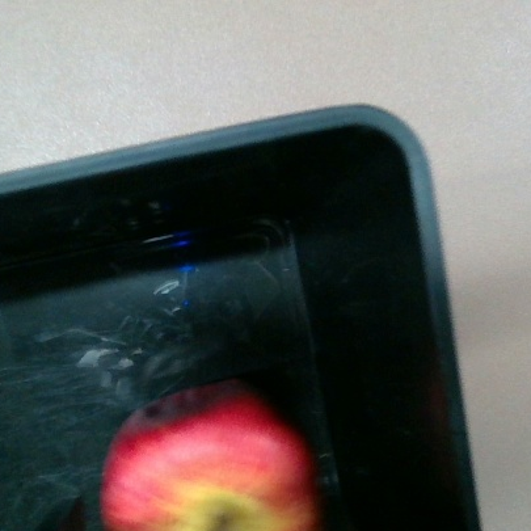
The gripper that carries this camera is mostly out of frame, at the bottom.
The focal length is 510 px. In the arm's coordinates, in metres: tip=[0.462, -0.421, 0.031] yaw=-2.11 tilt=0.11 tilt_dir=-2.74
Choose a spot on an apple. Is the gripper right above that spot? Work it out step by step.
Apple: pixel (211, 504)
Spot straight below the gripper: (214, 512)
Gap right in the picture ≈ -0.001 m
Gap up in the picture ≈ 0.021 m
Picture right, in the arm's axes = (cos(yaw), sin(yaw)) = (cos(-2.11), sin(-2.11)) = (-0.513, -0.858)
Picture up, in the arm's axes = (-sin(yaw), cos(yaw)) = (0.858, -0.513)
Move = gap right × picture right + gap up × picture up = -0.001 × (-0.513, -0.858) + 0.021 × (0.858, -0.513) = (0.019, -0.010) m
Goal = tip + move = (0.462, -0.421) + (0.019, -0.010) = (0.481, -0.431) m
Length of the move = √(0.019² + (-0.010)²) = 0.021 m
Lined up (within 0.02 m)? 0.021 ≥ 0.02, so no
